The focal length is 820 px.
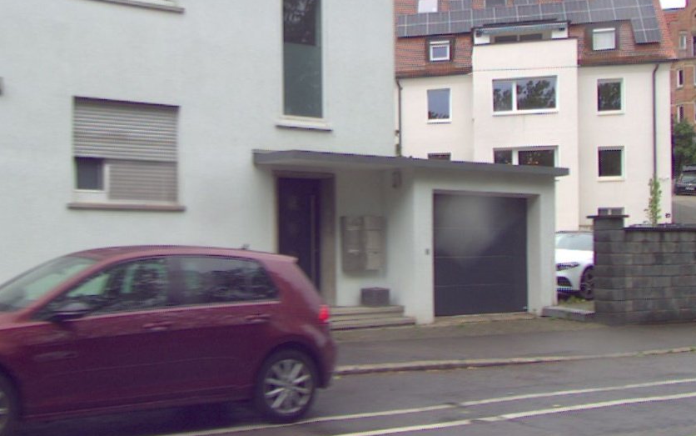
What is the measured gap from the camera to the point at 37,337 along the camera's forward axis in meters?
5.67

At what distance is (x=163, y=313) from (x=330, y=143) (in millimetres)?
8517

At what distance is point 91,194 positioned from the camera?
11805 millimetres

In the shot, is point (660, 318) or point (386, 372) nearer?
point (386, 372)

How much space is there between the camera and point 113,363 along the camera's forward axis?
6051 mm

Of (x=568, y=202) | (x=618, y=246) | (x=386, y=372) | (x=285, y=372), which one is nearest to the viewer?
(x=285, y=372)

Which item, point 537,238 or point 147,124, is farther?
point 537,238

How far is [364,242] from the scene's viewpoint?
1501cm

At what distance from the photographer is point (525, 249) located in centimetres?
1661

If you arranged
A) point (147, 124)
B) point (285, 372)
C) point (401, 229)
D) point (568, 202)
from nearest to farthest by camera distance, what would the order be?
point (285, 372) < point (147, 124) < point (401, 229) < point (568, 202)

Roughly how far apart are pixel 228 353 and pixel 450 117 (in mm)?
35731

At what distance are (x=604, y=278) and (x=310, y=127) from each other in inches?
231

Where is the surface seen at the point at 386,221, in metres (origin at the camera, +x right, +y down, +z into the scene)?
(0.64, 0.05, 14.95)

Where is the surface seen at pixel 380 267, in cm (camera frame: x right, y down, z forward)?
(53, 85, 1503)

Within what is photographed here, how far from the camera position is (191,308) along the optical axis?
648 cm

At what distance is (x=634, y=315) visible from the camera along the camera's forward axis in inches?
622

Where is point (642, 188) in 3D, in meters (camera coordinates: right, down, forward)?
(13.25, -1.28, 40.37)

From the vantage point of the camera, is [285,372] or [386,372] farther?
[386,372]

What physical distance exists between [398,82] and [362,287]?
28.4m

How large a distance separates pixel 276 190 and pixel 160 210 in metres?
2.40

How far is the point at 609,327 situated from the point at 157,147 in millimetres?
7986

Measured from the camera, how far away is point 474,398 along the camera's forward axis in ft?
26.9

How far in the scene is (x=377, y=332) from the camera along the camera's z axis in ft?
41.3
